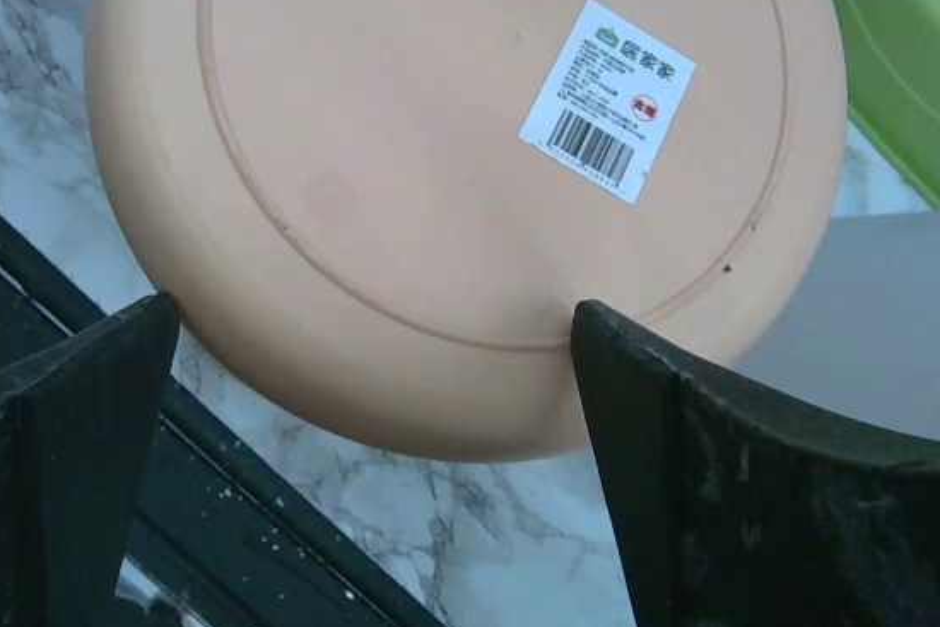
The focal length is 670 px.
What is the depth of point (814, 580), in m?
0.06
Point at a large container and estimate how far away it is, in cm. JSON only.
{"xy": [436, 82], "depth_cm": 15.9}
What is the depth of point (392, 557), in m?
0.38
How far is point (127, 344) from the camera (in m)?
0.12
